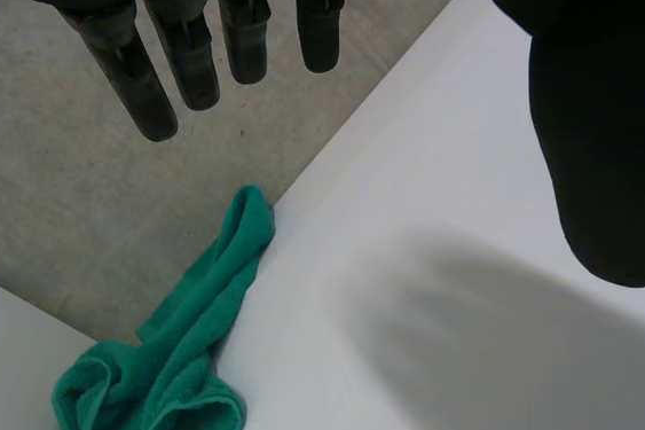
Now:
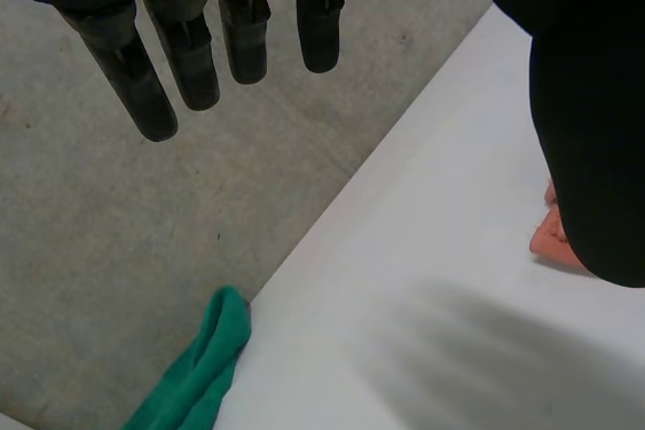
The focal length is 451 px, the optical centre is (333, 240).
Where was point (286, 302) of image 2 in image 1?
[313, 198]
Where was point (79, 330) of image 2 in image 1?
[99, 224]
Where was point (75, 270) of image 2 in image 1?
[93, 160]
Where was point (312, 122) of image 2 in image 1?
[345, 10]
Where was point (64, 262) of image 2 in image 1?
[82, 150]
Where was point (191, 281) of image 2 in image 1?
[213, 179]
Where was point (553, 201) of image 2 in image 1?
out of view
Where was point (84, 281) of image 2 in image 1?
[102, 172]
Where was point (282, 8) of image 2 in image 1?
out of view
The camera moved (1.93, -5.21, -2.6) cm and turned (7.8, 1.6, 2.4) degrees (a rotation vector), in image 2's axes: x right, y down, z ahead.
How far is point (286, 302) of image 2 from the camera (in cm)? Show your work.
Match in image 1: (313, 198)
Lens distortion: small
Corrected for the turn = (313, 198) rotated by (-7.8, -1.6, -2.4) degrees = (300, 261)
Parallax in y = 261 - 302 = -41 px
Pixels from centre = 261 - 240 = 21 px
Depth = (focal length · move down - pixels from centre · move ahead) / parallax = (451 · (-5.21) - 21 · (-2.6)) / (-41) = (-2349.71 - (-54.6)) / (-41) = -2295.11 / (-41) = 56.0 cm
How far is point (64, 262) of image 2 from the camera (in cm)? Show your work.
Match in image 1: (82, 150)
Lens distortion: small
Corrected for the turn = (82, 150) rotated by (-7.8, -1.6, -2.4) degrees = (67, 222)
Parallax in y = 222 - 262 = -40 px
Pixels from centre = 222 - 240 = -18 px
Depth = (focal length · move down - pixels from centre · move ahead) / parallax = (451 · (-5.21) - (-18) · (-2.6)) / (-40) = (-2349.71 - 46.8) / (-40) = -2396.51 / (-40) = 59.9 cm
